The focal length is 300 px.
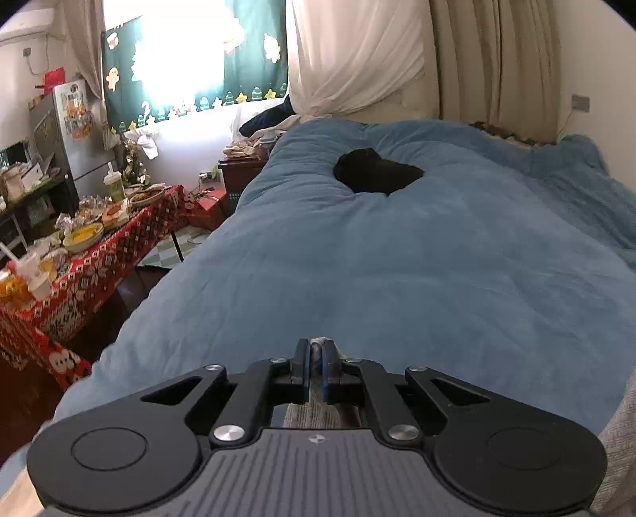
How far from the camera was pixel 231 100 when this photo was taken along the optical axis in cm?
146.1

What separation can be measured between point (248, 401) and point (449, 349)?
0.298m

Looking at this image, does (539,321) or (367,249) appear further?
(367,249)

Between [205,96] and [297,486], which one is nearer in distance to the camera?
[297,486]

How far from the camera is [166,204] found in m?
1.111

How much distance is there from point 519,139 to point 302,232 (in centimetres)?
134.6

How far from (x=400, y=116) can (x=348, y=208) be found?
0.948 meters

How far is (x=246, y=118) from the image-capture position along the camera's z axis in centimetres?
154.8

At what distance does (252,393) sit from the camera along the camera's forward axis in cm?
7.8

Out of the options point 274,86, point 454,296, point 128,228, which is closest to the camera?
point 454,296

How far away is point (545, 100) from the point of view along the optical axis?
3.487ft

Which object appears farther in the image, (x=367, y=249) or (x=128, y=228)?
(x=128, y=228)

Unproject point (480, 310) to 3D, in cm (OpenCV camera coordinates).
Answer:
(20.6, 4.6, 35.1)

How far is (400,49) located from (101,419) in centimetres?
163.3

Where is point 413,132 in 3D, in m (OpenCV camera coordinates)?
(0.371, -0.595, 1.091)

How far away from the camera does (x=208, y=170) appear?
6.064ft

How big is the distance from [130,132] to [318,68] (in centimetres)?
141.9

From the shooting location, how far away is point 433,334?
338mm

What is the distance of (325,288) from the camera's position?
435 mm

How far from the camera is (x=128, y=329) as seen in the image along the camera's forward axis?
39.9 centimetres

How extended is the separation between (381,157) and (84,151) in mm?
2034

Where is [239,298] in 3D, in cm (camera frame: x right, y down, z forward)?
(-12.2, 3.3, 41.4)

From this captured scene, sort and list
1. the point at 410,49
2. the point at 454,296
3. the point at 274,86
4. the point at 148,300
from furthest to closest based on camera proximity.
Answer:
the point at 274,86 > the point at 410,49 > the point at 148,300 > the point at 454,296
